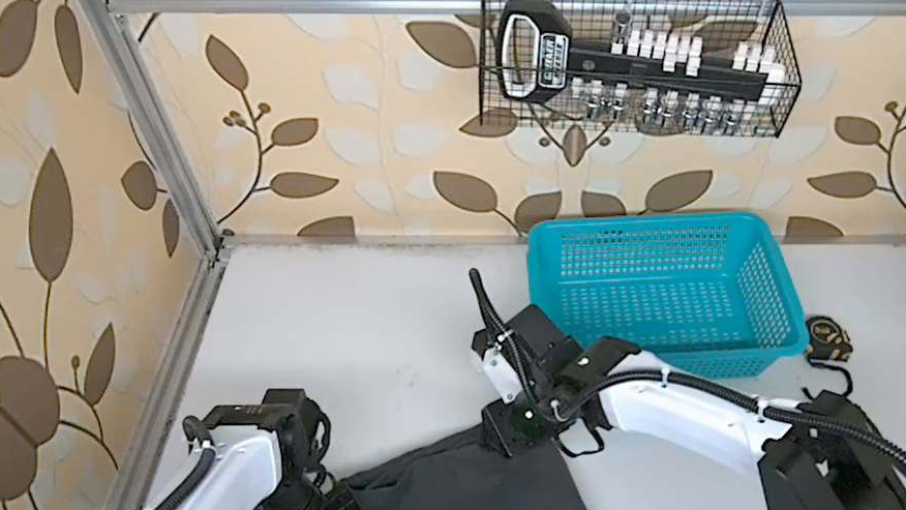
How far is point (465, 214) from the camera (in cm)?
121.9
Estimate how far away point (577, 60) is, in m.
0.864
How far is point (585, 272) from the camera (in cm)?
116.8
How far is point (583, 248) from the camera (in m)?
1.143
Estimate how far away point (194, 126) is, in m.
1.097
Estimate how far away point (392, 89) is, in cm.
104.3
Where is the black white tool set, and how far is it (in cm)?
(538, 59), 86.6 cm
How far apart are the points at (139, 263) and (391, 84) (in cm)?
43.6
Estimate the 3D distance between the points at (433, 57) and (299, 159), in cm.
27.2
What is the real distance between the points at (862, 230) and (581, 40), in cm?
64.5
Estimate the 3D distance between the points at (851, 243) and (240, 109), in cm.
96.4
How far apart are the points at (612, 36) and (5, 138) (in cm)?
65.8
